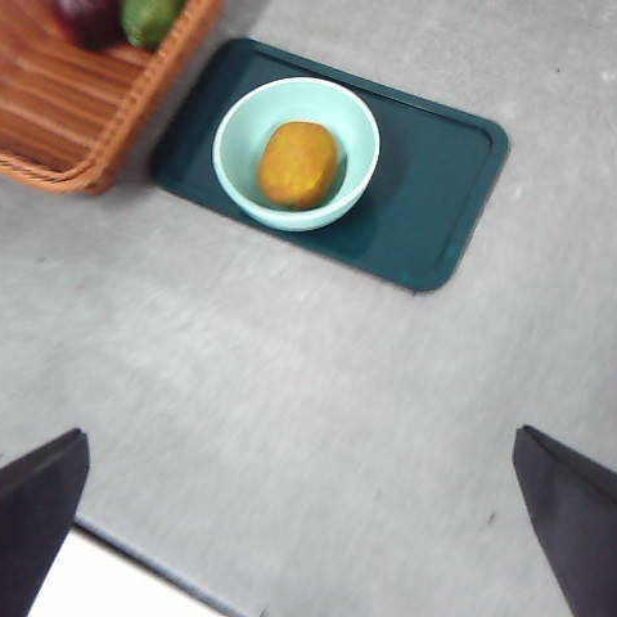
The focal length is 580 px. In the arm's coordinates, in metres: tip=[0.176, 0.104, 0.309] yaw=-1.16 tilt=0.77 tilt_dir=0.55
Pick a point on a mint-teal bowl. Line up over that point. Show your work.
Mint-teal bowl: at (306, 99)
Spot straight below the gripper: (356, 513)
Offset right in the picture ~ -0.028 m
Offset up in the picture ~ 0.299 m
Picture right, in the arm's axes = (cos(yaw), sin(yaw)) = (cos(-1.16), sin(-1.16)) = (0.399, -0.917)
Picture up, in the arm's axes = (-sin(yaw), cos(yaw)) = (0.917, 0.399)
Move = offset right * picture right + offset up * picture up = -0.028 * (0.399, -0.917) + 0.299 * (0.917, 0.399) = (0.263, 0.145) m
Target = tip + move = (0.176, 0.104) + (0.263, 0.145) = (0.439, 0.249) m
Distance to move = sqrt(0.263**2 + 0.145**2) = 0.300 m
Lined up before the move (within 0.02 m)? 0.300 >= 0.02, so no
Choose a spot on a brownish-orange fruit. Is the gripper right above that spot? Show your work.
Brownish-orange fruit: at (297, 166)
Spot straight below the gripper: (356, 513)
Offset right in the picture ~ -0.034 m
Offset up in the picture ~ 0.237 m
Picture right, in the arm's axes = (cos(yaw), sin(yaw)) = (cos(-1.16), sin(-1.16)) = (0.399, -0.917)
Picture up, in the arm's axes = (-sin(yaw), cos(yaw)) = (0.917, 0.399)
Move = offset right * picture right + offset up * picture up = -0.034 * (0.399, -0.917) + 0.237 * (0.917, 0.399) = (0.204, 0.126) m
Target = tip + move = (0.176, 0.104) + (0.204, 0.126) = (0.380, 0.230) m
Distance to move = sqrt(0.204**2 + 0.126**2) = 0.240 m
Lined up (within 0.02 m)? 0.240 >= 0.02, so no
